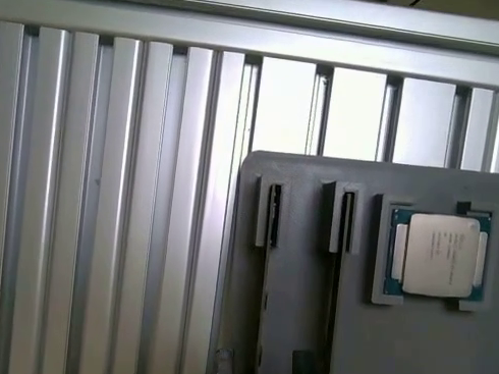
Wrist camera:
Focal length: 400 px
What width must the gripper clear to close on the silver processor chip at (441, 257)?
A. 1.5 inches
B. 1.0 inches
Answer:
A
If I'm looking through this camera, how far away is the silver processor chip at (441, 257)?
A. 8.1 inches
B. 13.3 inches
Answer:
A
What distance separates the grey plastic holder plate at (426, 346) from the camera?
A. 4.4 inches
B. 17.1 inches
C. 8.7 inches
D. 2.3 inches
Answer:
C
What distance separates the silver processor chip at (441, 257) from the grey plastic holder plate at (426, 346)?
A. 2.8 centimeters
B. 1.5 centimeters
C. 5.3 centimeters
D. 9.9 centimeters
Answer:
C
